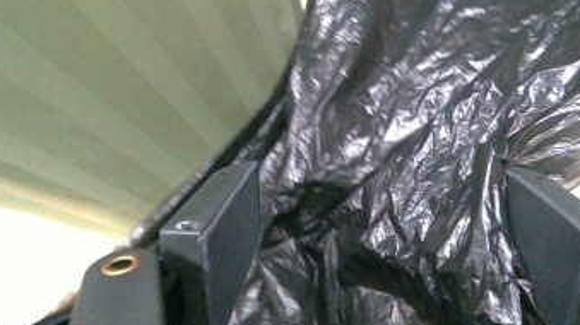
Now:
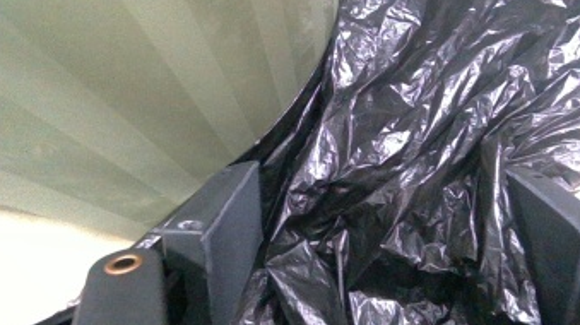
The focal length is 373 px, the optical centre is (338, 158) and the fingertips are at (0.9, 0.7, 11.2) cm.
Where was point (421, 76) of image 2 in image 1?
[379, 91]
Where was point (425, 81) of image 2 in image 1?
[383, 95]
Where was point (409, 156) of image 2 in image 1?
[374, 159]
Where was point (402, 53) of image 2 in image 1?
[360, 71]
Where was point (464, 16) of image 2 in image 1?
[416, 38]
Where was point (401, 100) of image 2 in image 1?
[362, 110]
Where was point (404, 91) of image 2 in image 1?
[365, 103]
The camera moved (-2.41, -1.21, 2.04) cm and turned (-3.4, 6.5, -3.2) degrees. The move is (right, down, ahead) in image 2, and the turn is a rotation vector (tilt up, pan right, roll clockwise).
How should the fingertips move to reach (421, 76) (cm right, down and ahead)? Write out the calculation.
In image 1: (379, 91)
Lens distortion: small
Corrected for the turn = (379, 91) rotated by (3.4, -6.5, 3.2) degrees = (341, 70)
Parallax in x = 341 − 421 = -80 px
Pixels from centre = 341 − 338 = 3 px
Depth = (focal length × move right − pixels from centre × move ahead) ÷ parallax = (373 × (-2.41) − 3 × 2.04) ÷ (-80) = (-898.93 − 6.12) ÷ (-80) = -905.05 ÷ (-80) = 11.3 cm
Right of the camera = (x − centre x) × depth ÷ focal length = (421 − 338) × 11.3 ÷ 373 = 2.5 cm
Down from the camera = (y − centre y) × depth ÷ focal length = (76 − 158) × 11.3 ÷ 373 = -2.5 cm
From the fingertips = (right, down, depth) − fingertips = (2.5, -2.5, 11.3) − (0.9, 0.7, 11.2) = (1.6, -3.2, 0.1) cm
Between the fingers? no
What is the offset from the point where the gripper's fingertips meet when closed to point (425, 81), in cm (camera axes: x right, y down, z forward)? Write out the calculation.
In image 1: (383, 95)
Lens distortion: small
Corrected for the turn = (383, 95) rotated by (3.4, -6.5, 3.2) degrees = (345, 74)
Parallax in x = 345 − 425 = -80 px
Pixels from centre = 345 − 338 = 7 px
Depth = (focal length × move right − pixels from centre × move ahead) ÷ parallax = (373 × (-2.41) − 7 × 2.04) ÷ (-80) = (-898.93 − 14.28) ÷ (-80) = -913.21 ÷ (-80) = 11.4 cm
Right of the camera = (x − centre x) × depth ÷ focal length = (425 − 338) × 11.4 ÷ 373 = 2.7 cm
Down from the camera = (y − centre y) × depth ÷ focal length = (81 − 158) × 11.4 ÷ 373 = -2.4 cm
From the fingertips = (right, down, depth) − fingertips = (2.7, -2.4, 11.4) − (0.9, 0.7, 11.2) = (1.8, -3.1, 0.2) cm
Between the fingers? no
